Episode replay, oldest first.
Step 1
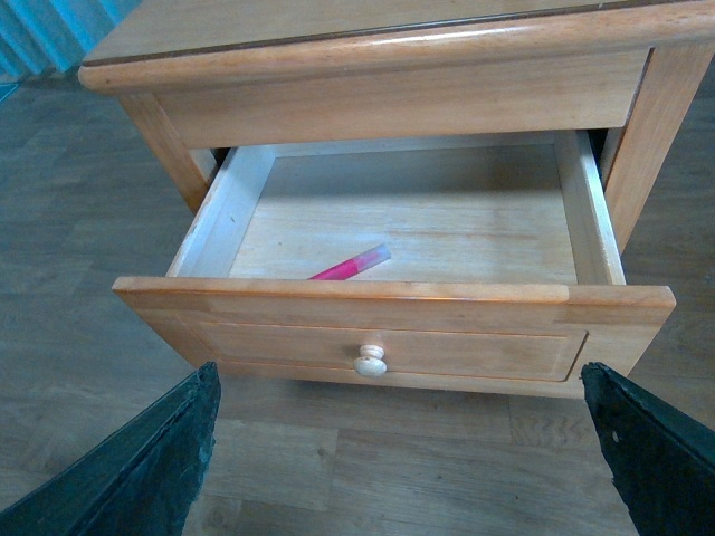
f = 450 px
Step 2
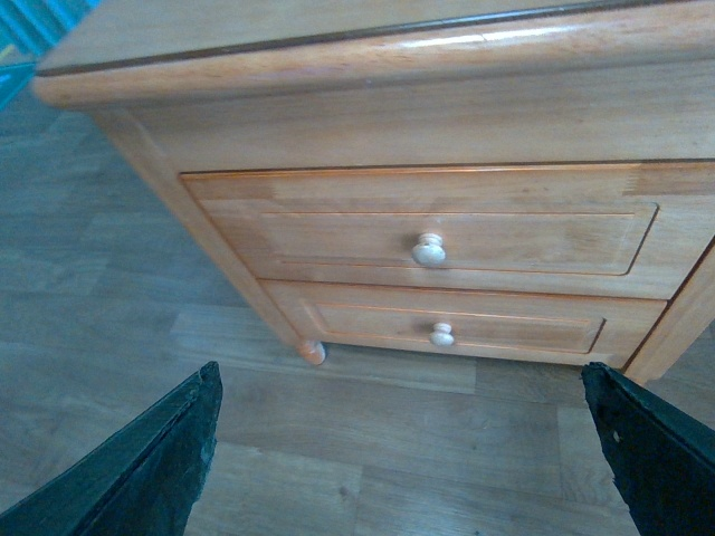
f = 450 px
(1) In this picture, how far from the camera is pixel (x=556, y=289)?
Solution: 0.366 metres
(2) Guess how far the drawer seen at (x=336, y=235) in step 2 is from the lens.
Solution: 0.364 metres
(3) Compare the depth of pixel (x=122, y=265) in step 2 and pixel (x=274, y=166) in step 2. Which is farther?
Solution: pixel (x=122, y=265) in step 2
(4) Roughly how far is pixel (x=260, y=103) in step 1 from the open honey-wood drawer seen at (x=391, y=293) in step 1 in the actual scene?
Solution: 0.202 metres
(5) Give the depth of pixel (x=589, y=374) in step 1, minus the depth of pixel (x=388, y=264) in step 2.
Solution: -0.286 metres
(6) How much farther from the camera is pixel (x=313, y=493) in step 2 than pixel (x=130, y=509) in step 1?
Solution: 0.507 metres
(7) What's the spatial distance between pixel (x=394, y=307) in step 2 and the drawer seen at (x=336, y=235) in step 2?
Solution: 0.123 metres
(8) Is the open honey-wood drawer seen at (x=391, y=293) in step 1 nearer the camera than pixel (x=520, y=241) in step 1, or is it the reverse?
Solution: the open honey-wood drawer seen at (x=391, y=293) in step 1
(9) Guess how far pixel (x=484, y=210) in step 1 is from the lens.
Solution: 0.450 metres
